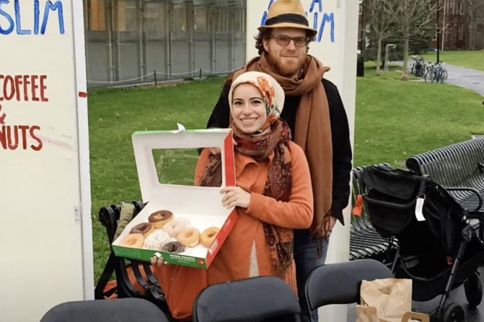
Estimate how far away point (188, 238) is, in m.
2.320
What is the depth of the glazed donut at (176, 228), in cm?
237.6
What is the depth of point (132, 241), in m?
2.332
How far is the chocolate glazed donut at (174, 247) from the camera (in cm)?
226.6
